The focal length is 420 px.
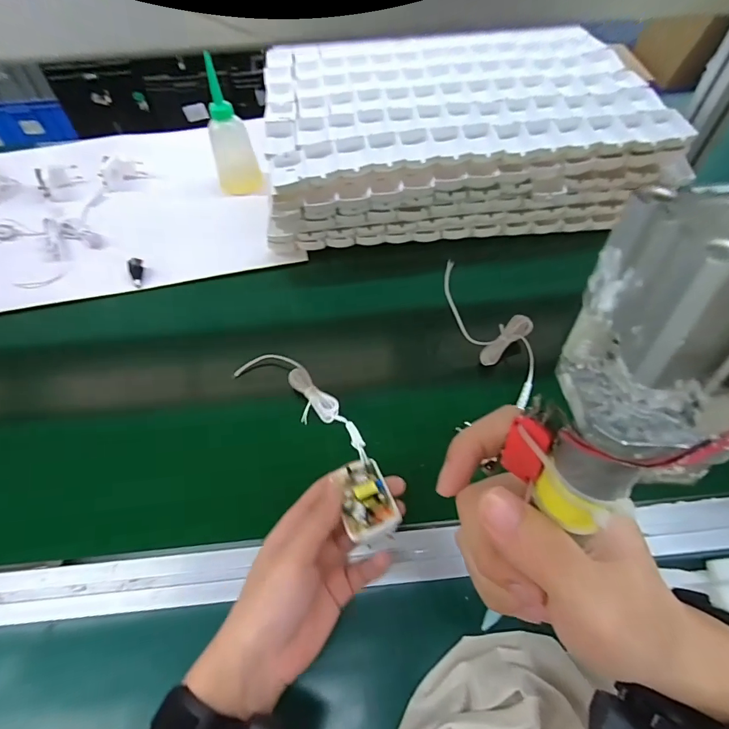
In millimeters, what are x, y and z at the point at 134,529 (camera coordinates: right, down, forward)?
(-410, 295, 756)

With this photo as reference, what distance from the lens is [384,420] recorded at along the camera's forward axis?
1.779 feet

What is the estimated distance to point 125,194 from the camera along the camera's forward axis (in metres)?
0.67

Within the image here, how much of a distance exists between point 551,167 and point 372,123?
231 mm

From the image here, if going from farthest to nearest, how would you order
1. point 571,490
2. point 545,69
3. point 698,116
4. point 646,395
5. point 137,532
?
point 137,532
point 545,69
point 698,116
point 571,490
point 646,395

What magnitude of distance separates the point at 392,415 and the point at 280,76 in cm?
54.0

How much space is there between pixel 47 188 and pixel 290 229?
0.43m

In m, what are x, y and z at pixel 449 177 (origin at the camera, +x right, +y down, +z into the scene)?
(0.102, -0.226, 0.511)

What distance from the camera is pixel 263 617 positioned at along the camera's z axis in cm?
26.3

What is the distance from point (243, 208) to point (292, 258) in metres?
0.15

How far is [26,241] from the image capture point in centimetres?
61.9

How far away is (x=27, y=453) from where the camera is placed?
642 millimetres

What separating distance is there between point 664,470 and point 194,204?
0.70m

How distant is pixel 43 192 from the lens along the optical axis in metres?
0.67

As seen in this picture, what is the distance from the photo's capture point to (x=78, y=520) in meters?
0.69

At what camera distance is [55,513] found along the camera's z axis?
668 mm

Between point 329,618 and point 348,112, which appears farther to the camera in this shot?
point 348,112

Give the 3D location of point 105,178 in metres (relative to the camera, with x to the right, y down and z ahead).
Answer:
(-0.416, -0.298, 0.679)

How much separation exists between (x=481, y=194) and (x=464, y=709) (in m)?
0.51

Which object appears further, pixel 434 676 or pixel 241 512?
pixel 241 512

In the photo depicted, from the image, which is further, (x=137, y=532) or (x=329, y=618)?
(x=137, y=532)

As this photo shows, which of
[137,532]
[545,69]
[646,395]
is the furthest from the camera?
[137,532]

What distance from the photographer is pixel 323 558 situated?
0.32 meters
